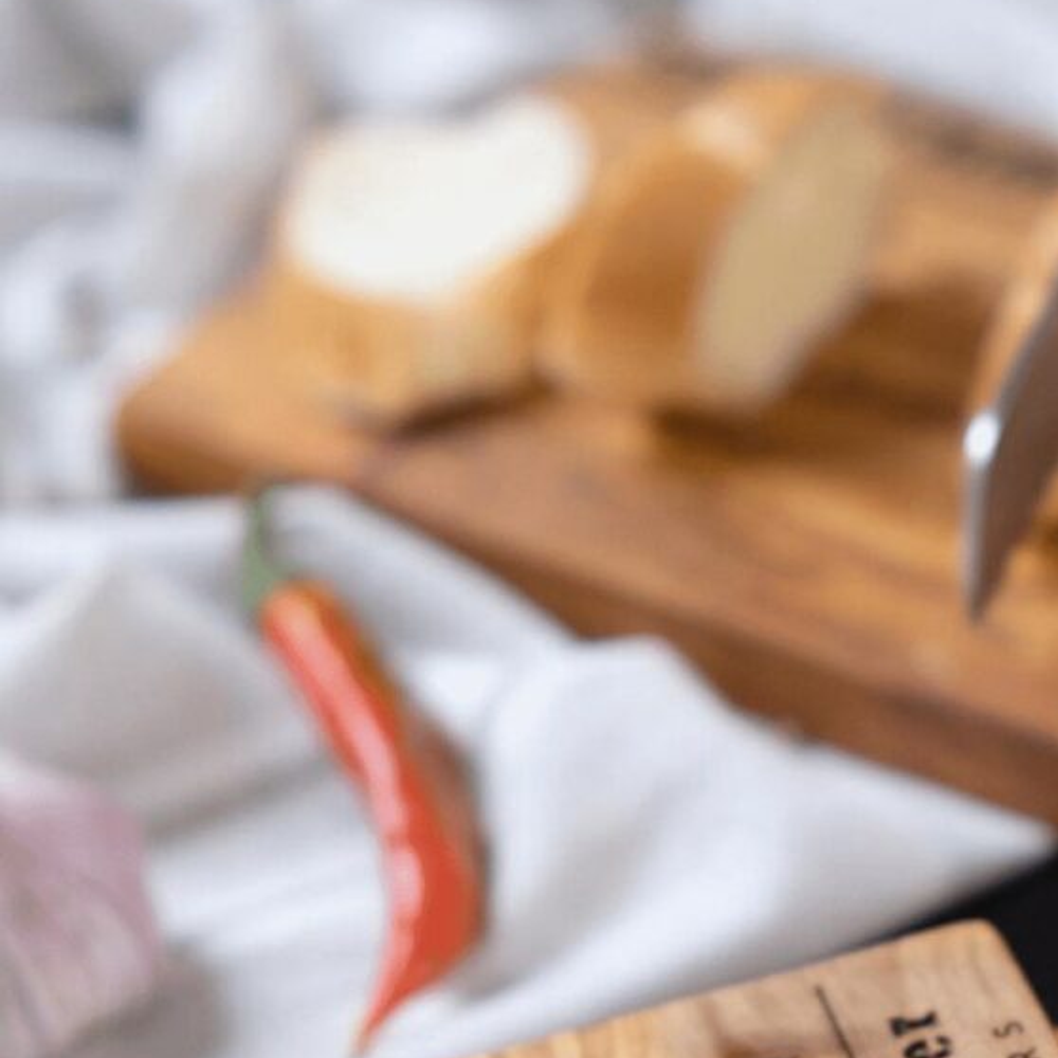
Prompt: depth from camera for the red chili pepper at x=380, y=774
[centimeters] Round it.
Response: The depth is 63cm.

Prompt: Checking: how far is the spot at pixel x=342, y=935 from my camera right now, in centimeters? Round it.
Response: I'd estimate 61cm.

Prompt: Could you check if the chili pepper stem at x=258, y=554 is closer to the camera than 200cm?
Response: yes

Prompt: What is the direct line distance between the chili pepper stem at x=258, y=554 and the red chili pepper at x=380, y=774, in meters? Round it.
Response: Around 0.07m.

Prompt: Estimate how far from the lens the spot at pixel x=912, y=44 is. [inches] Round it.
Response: Looks like 34in.

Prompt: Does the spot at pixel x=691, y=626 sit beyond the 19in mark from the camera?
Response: yes

